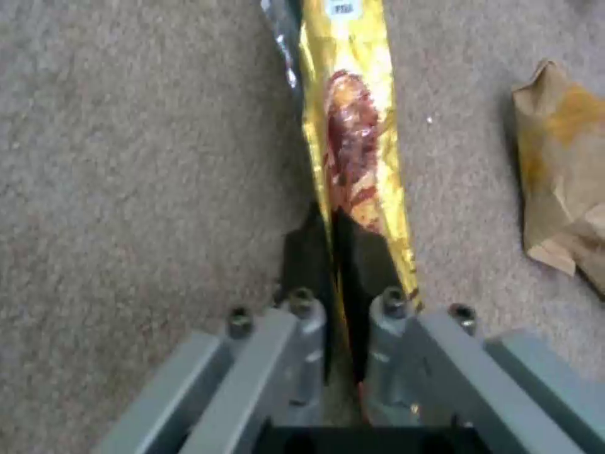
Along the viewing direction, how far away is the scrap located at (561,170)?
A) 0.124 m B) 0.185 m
B

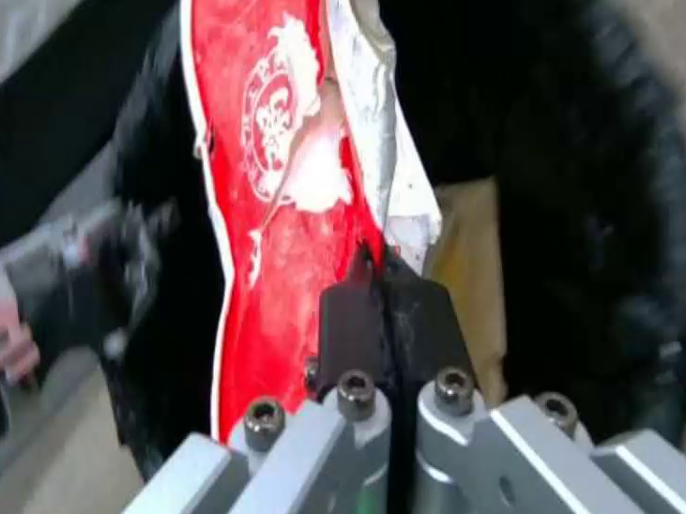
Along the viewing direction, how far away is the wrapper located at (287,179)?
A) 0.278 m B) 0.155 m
B

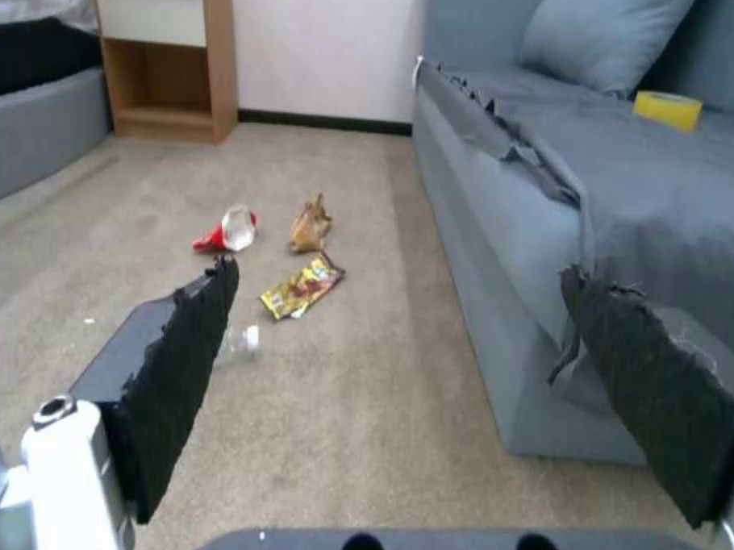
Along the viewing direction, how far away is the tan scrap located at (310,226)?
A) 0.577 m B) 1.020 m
B

